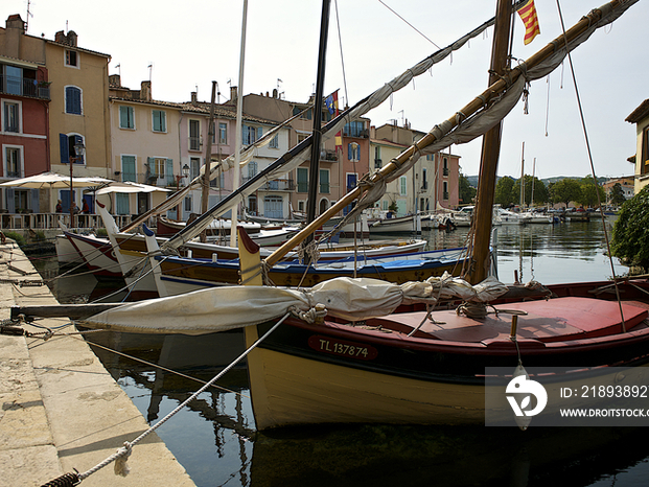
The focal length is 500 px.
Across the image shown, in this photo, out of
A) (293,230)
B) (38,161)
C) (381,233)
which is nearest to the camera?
(293,230)

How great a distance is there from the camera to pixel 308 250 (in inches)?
285

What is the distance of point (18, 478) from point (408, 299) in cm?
369

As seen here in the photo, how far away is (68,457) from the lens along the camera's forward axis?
341cm

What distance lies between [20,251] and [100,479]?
15.5m

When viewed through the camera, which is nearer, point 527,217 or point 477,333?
point 477,333

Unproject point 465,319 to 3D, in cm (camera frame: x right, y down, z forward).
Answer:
(176, 94, 620)

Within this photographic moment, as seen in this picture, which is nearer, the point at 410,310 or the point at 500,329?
the point at 500,329

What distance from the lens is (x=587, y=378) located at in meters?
5.42

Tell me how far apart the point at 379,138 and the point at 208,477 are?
57519 millimetres

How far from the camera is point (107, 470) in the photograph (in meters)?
3.28

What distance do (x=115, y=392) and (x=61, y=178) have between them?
17.8 metres

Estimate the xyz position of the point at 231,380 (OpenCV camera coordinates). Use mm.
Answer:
(-1382, 2042, 7370)

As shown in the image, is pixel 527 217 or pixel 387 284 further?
pixel 527 217

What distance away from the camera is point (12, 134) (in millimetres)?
29233

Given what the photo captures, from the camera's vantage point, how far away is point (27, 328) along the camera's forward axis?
7.11 meters

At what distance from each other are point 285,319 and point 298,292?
11.8 inches

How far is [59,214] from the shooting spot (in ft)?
84.4

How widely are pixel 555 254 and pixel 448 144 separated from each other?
21849mm

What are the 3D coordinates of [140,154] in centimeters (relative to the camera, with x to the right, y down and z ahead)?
(-1297, -630, 3491)

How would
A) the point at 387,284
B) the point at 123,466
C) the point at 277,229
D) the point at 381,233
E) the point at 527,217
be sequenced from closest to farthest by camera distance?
the point at 123,466
the point at 387,284
the point at 277,229
the point at 381,233
the point at 527,217

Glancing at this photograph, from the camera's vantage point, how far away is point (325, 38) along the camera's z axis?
29.9ft

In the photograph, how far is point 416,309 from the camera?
7.93 m
